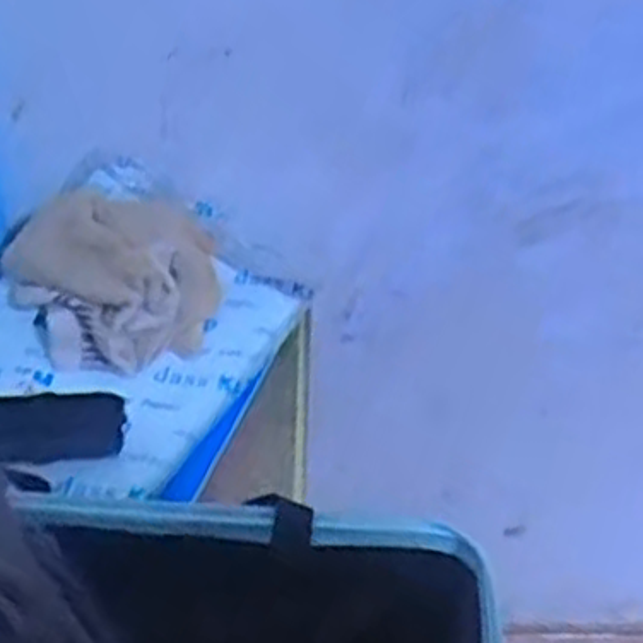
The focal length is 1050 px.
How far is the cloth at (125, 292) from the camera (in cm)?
84.4
